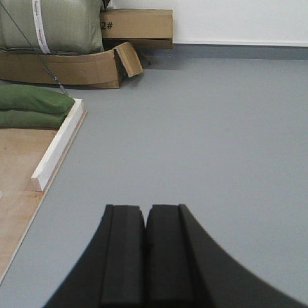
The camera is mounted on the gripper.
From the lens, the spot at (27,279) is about 1.05 m away.
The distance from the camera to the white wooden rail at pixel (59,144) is 1.51 m.
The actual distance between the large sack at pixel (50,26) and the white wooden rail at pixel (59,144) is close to 0.79 m.
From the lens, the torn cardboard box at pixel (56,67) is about 1.99 m away.
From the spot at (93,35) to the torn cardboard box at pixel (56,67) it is 0.32 m.
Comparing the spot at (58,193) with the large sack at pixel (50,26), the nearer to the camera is the spot at (58,193).
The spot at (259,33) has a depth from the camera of 2.32 m.
